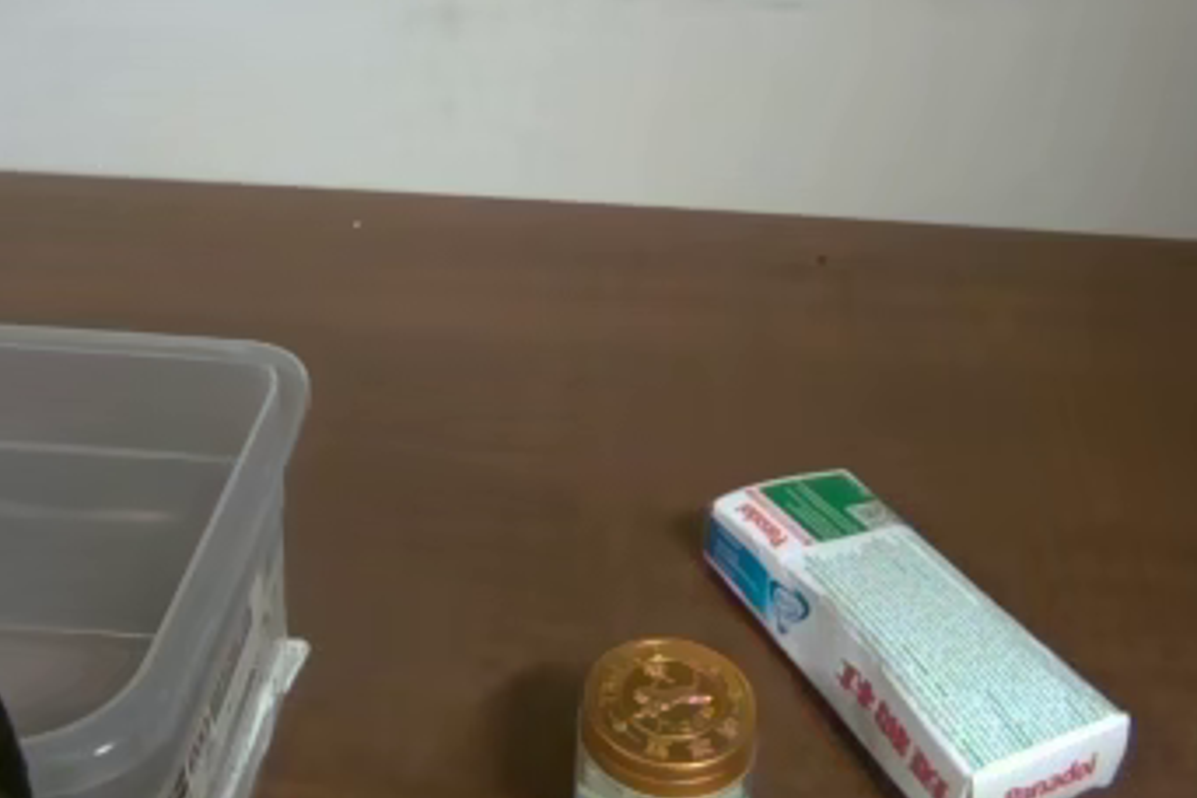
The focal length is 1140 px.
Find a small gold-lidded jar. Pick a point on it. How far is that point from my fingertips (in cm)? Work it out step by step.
Where the fingertips would meet: at (564, 753), depth ~ 9.5 cm
Small gold-lidded jar: at (666, 712), depth ~ 25.0 cm
Ahead = object depth - fingertip depth = 25.0 - 9.5 = 15.5 cm
Right of the fingertips ~ 2.2 cm
Down from the fingertips ~ 4.8 cm
Total distance = sqrt(ahead**2 + right**2 + down**2) = sqrt(15.5**2 + 2.2**2 + 4.8**2) = 16.4 cm
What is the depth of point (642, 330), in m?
0.507
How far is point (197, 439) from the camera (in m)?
0.289
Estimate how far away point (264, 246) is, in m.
0.564
